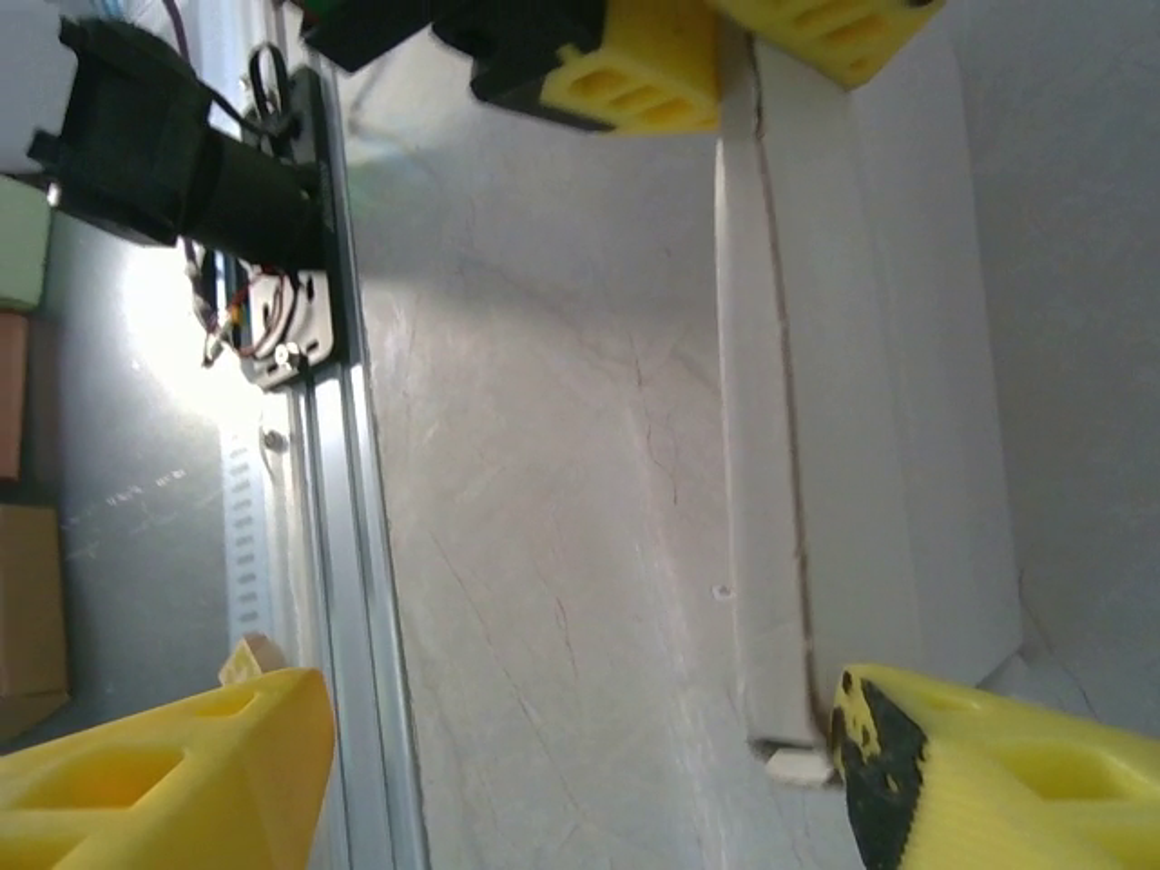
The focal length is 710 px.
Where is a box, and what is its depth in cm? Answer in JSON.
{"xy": [33, 675], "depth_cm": 47.5}
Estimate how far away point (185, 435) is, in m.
0.468
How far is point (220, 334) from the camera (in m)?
0.437
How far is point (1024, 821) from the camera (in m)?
0.057
